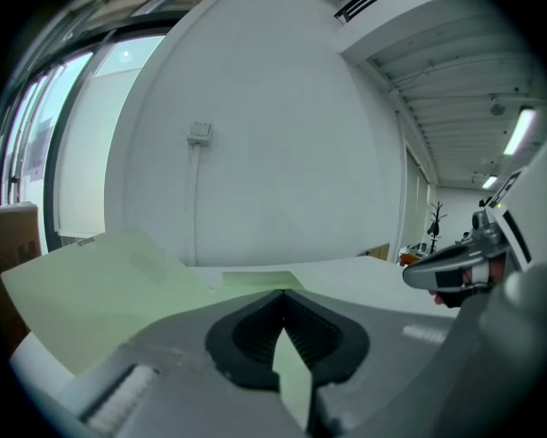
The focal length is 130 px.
The distance from the camera to the point at (229, 117) is 46.4 cm.
The additional distance from the camera to the point at (339, 180), beyond the point at (290, 159), is 12.7 cm.
Comparing the point at (256, 98) and the point at (156, 228), the more distant object is the point at (256, 98).
The distance from the camera to the point at (219, 136) is 46.3 cm.
The z-distance from the camera to the point at (251, 127) is 50.1 cm.
